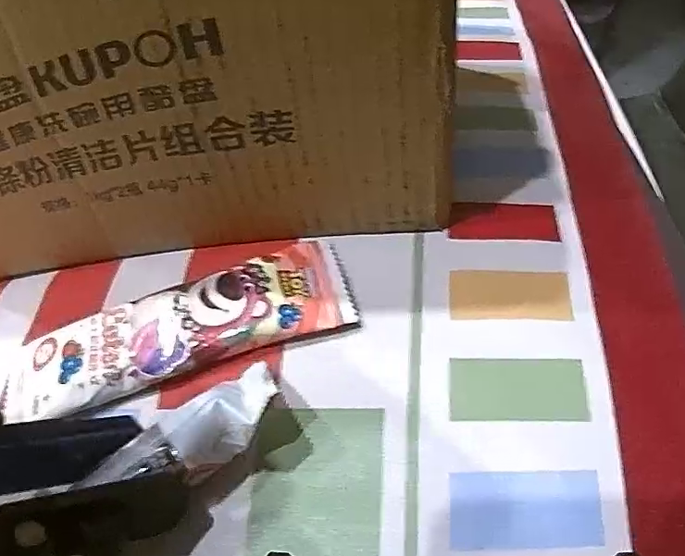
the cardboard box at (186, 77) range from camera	0.159 m
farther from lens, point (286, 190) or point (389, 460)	point (286, 190)
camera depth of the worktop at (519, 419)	0.153 m
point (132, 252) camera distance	0.220 m
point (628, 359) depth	0.160 m
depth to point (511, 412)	0.155 m
